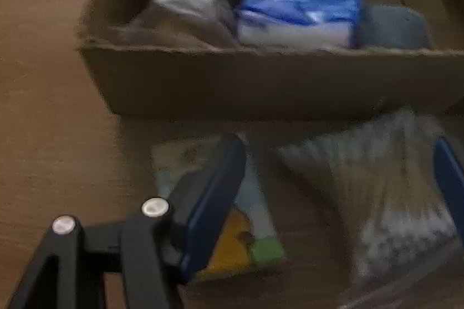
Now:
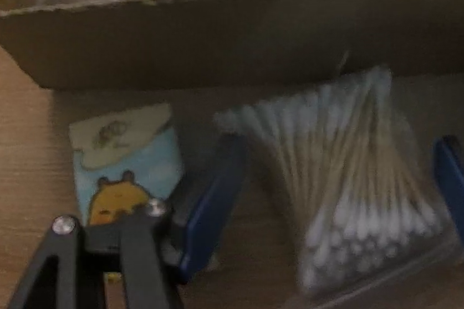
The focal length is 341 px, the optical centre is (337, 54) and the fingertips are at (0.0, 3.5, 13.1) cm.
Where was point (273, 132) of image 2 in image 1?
[329, 159]
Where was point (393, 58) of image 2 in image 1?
[415, 101]
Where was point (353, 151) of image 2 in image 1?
[390, 173]
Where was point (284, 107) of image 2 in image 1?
[338, 141]
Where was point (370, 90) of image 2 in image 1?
[400, 127]
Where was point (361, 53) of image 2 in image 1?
[392, 98]
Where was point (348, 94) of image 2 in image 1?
[384, 130]
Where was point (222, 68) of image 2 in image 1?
[288, 106]
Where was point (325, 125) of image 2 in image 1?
[369, 154]
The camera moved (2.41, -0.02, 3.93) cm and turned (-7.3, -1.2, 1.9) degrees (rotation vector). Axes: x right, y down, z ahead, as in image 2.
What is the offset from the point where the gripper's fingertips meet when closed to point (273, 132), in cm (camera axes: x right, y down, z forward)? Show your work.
In image 1: (329, 159)
Lens distortion: small
Corrected for the turn = (329, 159) rotated by (7.3, 1.2, -1.9) degrees = (339, 113)
Disparity in x = 339 - 273 = 66 px
Pixels from centre = 339 - 337 = 2 px
Depth = (focal length * move right - pixels from centre * move ahead) / disparity = (341 * 2.41 - 2 * 3.93) / 66 = (821.81 - 7.86) / 66 = 813.95 / 66 = 12.3 cm
Right of the camera = (x - centre x) * depth / focal length = (273 - 337) * 12.3 / 341 = -2.3 cm
Down from the camera = (y - centre y) * depth / focal length = (132 - 54) * 12.3 / 341 = 2.8 cm
From the fingertips = (right, down, depth) - fingertips = (-2.3, 2.8, 12.3) - (0.0, 3.5, 13.1) = (-2.3, -0.7, -0.8) cm
Would the fingertips close on that exact spot? maybe
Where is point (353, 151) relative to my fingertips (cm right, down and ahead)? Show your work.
In image 1: (390, 173)
Lens distortion: too large to triangulate
Depth ~ 11.7 cm
Right of the camera = (x - centre x) * depth / focal length = (353 - 337) * 11.7 / 341 = 0.5 cm
Down from the camera = (y - centre y) * depth / focal length = (151 - 54) * 11.7 / 341 = 3.3 cm
From the fingertips = (right, down, depth) - fingertips = (0.5, 3.3, 11.7) - (0.0, 3.5, 13.1) = (0.5, -0.2, -1.4) cm
Would the fingertips close on that exact spot? yes
